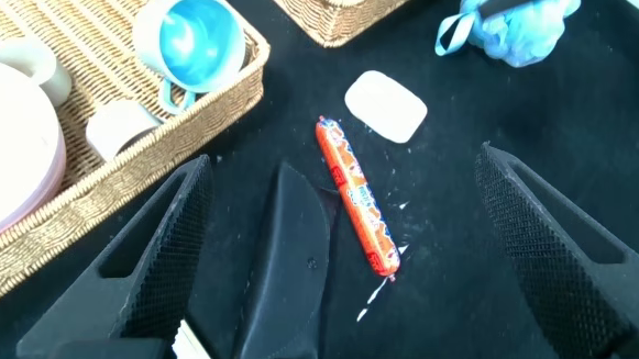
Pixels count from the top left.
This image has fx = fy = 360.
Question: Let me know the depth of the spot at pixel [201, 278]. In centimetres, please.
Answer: 30.5 cm

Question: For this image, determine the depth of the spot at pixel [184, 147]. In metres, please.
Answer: 0.328 m

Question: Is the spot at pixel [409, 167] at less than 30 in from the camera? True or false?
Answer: true

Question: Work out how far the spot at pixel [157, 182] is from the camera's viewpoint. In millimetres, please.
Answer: 331 mm

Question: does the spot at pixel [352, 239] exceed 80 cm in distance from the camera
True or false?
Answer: false

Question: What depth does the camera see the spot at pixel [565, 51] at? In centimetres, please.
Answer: 51.6 cm

